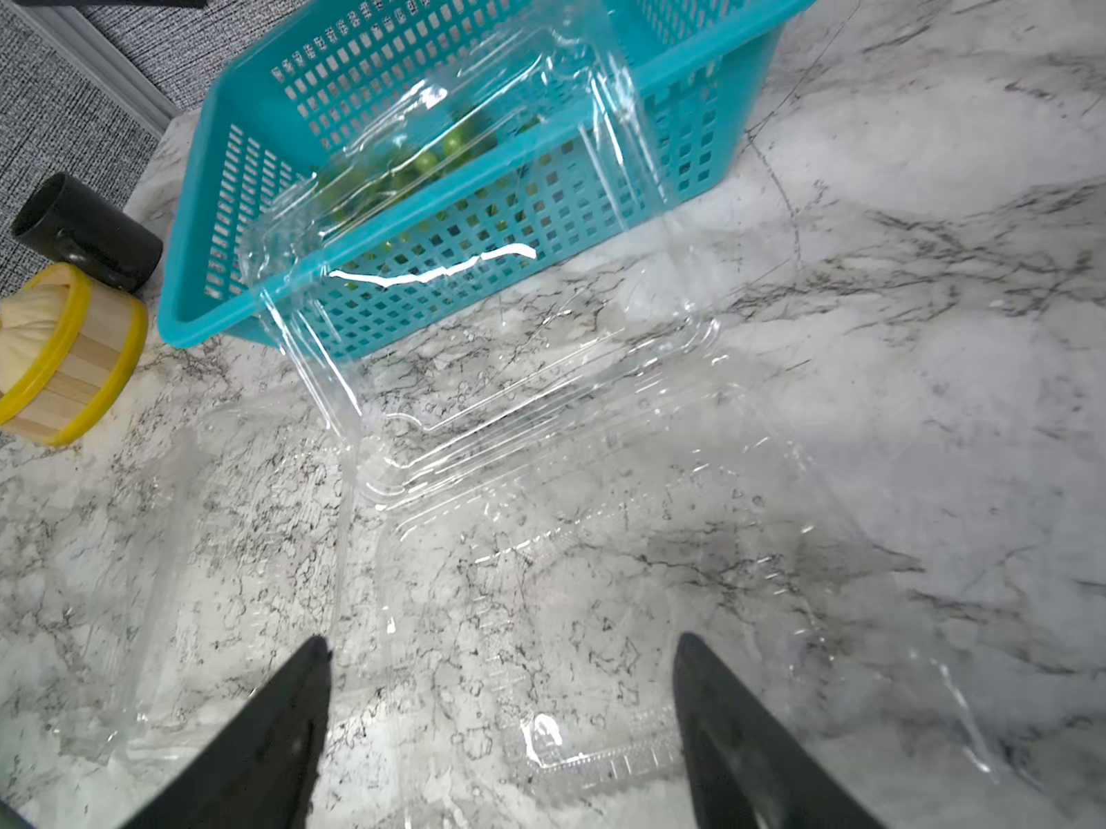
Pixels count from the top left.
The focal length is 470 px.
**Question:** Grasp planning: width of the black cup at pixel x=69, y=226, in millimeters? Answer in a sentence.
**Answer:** To grasp the black cup at pixel x=69, y=226, the gripper must open about 70 mm.

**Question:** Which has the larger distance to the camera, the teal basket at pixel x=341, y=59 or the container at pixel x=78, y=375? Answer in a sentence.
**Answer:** Between the teal basket at pixel x=341, y=59 and the container at pixel x=78, y=375, the more distant from the lens is the container.

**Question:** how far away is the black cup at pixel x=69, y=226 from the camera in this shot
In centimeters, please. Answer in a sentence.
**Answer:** The range from the camera to the black cup at pixel x=69, y=226 is 46.1 cm.

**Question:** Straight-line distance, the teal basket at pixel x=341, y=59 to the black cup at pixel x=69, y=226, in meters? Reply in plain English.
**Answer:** Straight-line distance, the teal basket at pixel x=341, y=59 to the black cup at pixel x=69, y=226: 0.331 m.

